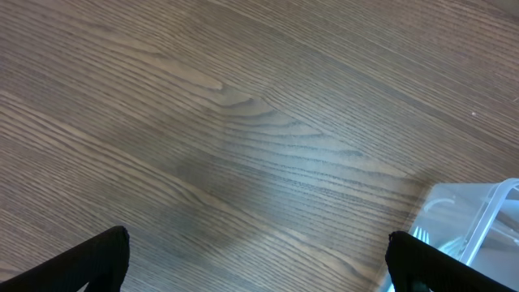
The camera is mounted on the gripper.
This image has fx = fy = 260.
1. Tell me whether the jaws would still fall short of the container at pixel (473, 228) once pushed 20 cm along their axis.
No.
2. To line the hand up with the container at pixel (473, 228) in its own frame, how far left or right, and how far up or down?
Right by 18.6 cm / down by 9.1 cm.
